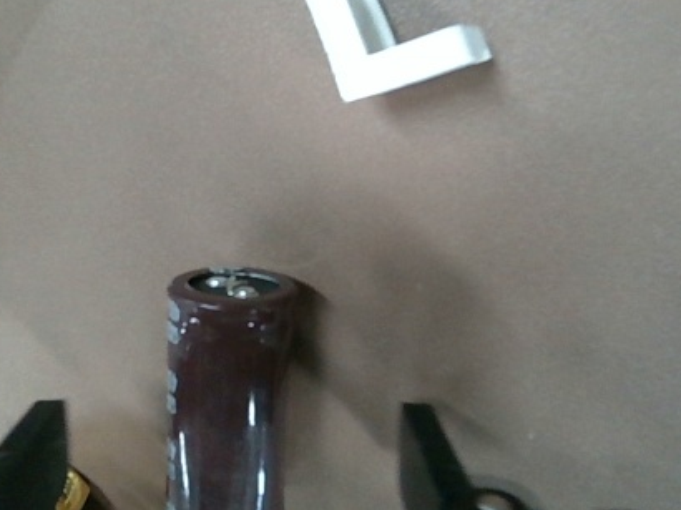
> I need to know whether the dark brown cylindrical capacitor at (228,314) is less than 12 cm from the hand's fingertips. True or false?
True.
